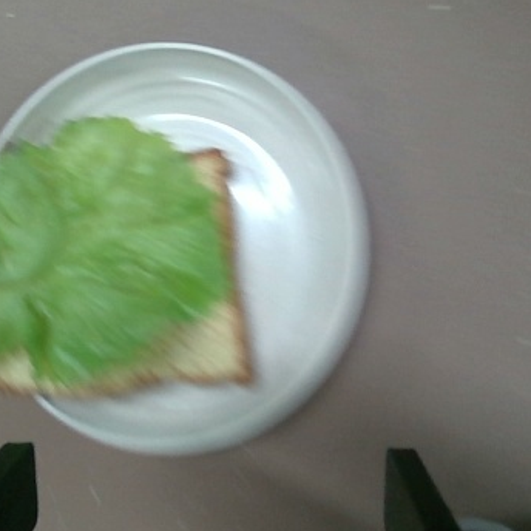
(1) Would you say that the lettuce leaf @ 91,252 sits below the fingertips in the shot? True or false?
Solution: False.
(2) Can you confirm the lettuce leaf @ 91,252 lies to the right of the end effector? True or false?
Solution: False.
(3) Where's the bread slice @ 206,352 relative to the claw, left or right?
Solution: The bread slice @ 206,352 is positioned to the gripper's left.
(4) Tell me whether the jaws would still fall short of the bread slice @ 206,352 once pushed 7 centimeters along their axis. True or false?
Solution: True.
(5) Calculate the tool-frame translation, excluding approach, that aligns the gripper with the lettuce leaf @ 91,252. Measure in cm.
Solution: The alignment correction needed for the lettuce leaf @ 91,252 in the end effector's frame is 6 centimeters to the left and 4 centimeters up.
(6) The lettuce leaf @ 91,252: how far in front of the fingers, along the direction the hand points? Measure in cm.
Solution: The fingertips would come level with the lettuce leaf @ 91,252 after a forward move of 12 centimeters.
